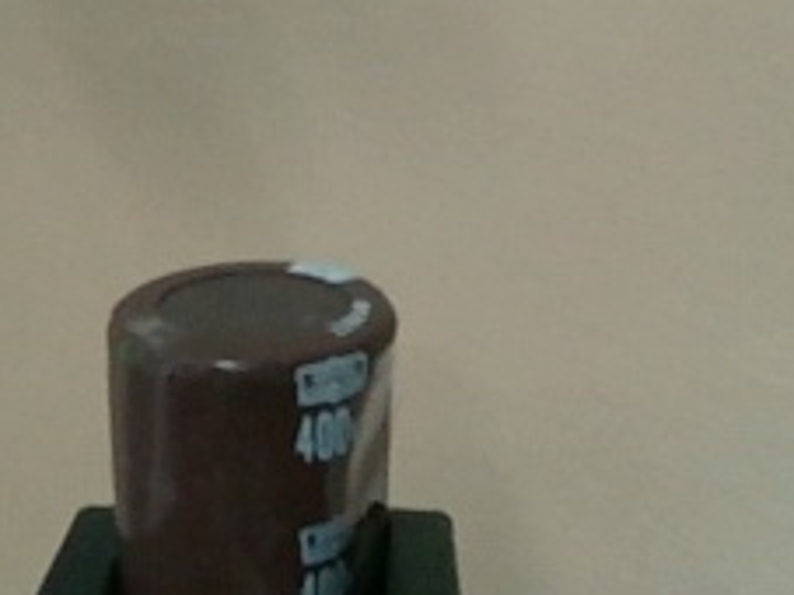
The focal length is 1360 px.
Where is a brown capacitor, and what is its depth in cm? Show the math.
Position in the image: (253, 568)
Edges: (124, 582), (383, 582)
Span in pixels = 383 - 124 = 259 px
Physical span ≈ 2.6 cm
Depth = focal length × physical span / span in pixels = 1360 × 2.6 / 259 = 13.7 cm
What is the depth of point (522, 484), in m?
0.282
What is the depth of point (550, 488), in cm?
28.1
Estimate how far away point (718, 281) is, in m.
0.275
